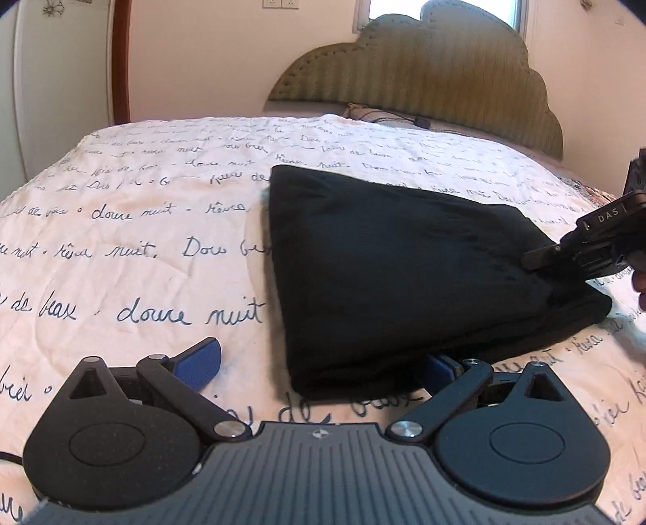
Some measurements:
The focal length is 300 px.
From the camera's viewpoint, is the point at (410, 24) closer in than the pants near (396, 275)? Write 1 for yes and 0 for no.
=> 0
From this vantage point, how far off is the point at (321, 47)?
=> It's 110.3 centimeters away.
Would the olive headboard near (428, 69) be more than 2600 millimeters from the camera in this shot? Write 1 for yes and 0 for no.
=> 0
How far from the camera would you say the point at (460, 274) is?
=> The point at (460, 274) sits about 17.7 centimeters away.
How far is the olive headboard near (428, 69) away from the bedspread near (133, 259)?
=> roughly 160.2 centimeters
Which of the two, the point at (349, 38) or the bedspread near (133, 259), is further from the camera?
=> The point at (349, 38) is more distant.
